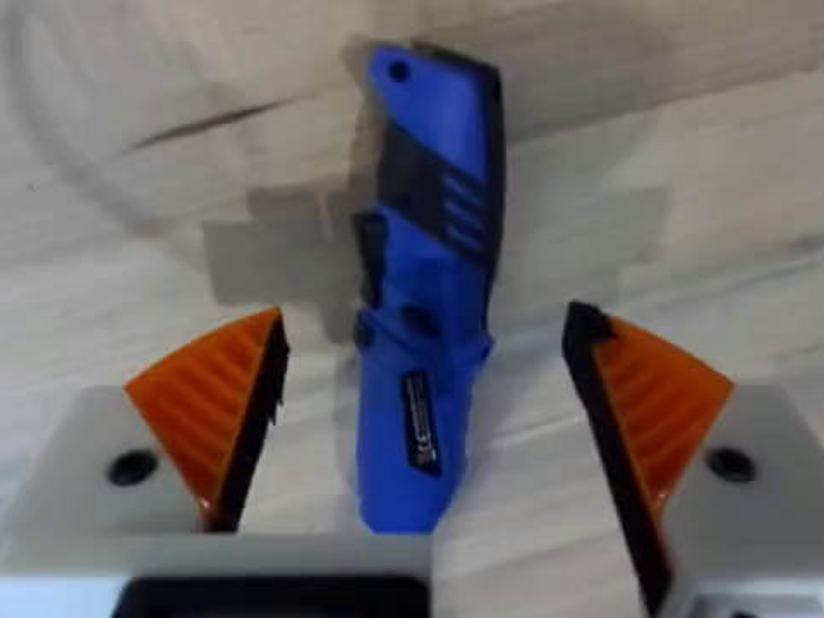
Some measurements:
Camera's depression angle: 61 degrees
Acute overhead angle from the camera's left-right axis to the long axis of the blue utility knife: 88 degrees
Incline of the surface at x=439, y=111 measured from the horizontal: 13 degrees
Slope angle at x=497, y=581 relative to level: 0 degrees
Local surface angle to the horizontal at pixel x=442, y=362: 12 degrees
